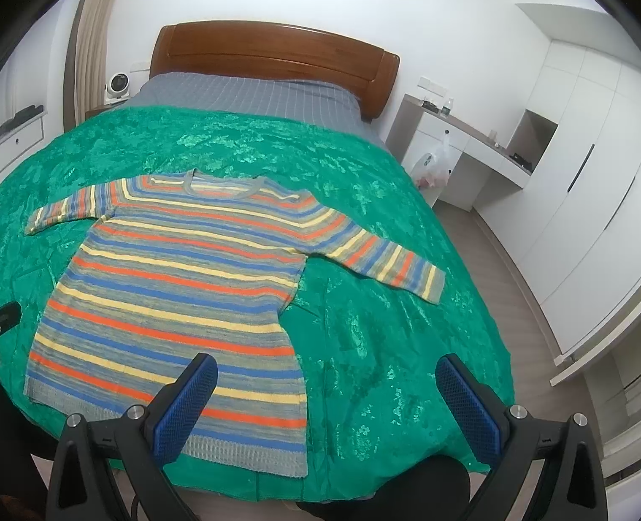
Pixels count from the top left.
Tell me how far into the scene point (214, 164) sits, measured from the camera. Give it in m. ~0.588 m
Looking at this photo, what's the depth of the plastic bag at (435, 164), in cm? ~159.7 cm
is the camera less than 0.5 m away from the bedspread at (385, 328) Yes
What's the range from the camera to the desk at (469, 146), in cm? ~156.2 cm
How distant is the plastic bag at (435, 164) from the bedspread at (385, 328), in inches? ~64.1 in
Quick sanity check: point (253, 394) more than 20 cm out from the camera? Yes
